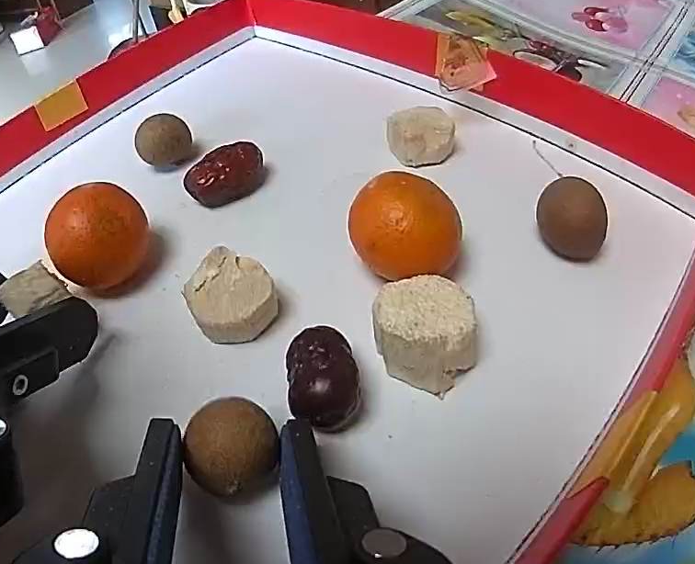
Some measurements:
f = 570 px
Input: At what distance from the camera does the point at (235, 113) appear?
Output: 247 millimeters
Input: At what distance from the camera does the point at (630, 223) appear?
Output: 183 millimeters
Input: At what distance from the camera does the point at (455, 184) appear?
Output: 201 millimeters
Input: At what distance from the camera does the point at (390, 460) appear?
Output: 132 millimeters
Input: At what distance from the camera does the point at (577, 472) appear?
Output: 126 millimeters
Input: At what distance from the camera does the point at (313, 404) appear?
Output: 128 millimeters
Input: How long would a straight line from the point at (630, 223) to the point at (235, 113) be?
Output: 173 millimeters
